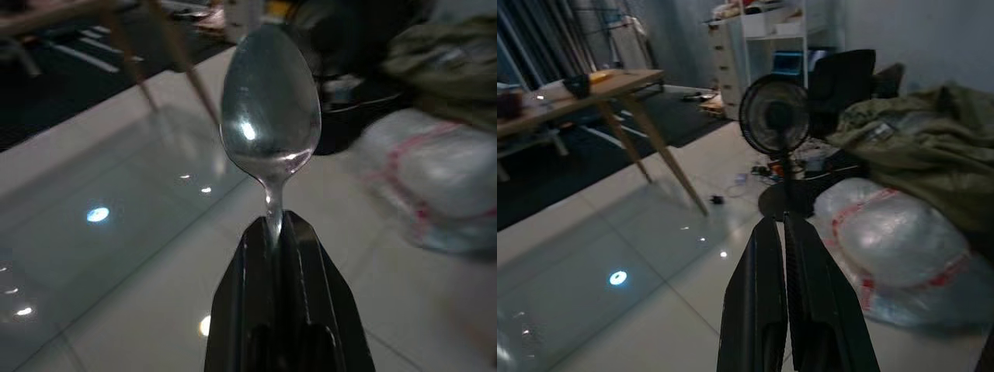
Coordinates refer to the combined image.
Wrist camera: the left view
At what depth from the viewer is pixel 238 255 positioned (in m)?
0.089

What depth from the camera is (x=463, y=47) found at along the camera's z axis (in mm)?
1016

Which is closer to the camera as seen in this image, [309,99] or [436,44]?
[309,99]

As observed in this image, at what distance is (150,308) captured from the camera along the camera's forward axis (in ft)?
2.985

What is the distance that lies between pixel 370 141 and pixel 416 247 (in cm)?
36.5

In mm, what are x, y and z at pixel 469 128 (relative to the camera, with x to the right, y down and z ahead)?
(636, -161, 922)

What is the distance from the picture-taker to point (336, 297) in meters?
0.071

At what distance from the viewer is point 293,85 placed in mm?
125

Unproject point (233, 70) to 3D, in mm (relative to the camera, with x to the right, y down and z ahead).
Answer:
(-7, -47, 130)

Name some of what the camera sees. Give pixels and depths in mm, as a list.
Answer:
- silver spoon (270, 104): 120 mm

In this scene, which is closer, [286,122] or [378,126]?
[286,122]

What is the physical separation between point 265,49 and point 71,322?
1.040 meters

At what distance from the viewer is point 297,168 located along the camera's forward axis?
12.2 centimetres

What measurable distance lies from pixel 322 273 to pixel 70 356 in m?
1.017

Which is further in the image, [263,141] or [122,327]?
[122,327]

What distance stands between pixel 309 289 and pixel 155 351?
899 mm

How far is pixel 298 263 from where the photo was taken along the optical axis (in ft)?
0.249

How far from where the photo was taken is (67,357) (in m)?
0.846
